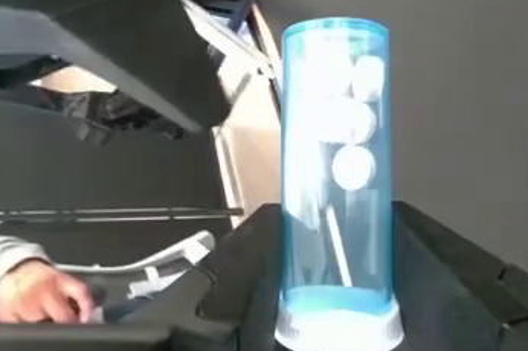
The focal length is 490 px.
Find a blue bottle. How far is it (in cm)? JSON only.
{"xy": [339, 325], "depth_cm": 8.8}
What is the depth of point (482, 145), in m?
0.311
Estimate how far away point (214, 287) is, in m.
0.066
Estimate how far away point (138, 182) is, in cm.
225.2
